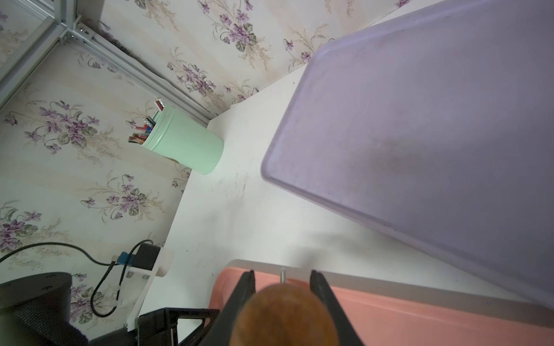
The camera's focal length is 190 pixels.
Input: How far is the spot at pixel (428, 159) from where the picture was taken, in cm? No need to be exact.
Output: That's 19 cm.
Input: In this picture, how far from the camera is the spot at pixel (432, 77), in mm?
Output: Looks like 219 mm.
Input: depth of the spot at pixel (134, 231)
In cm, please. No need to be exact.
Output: Roughly 53 cm from the viewpoint.
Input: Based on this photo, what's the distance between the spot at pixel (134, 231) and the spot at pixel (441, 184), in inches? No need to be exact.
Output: Straight line: 26 in.
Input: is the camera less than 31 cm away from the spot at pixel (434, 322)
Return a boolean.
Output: True
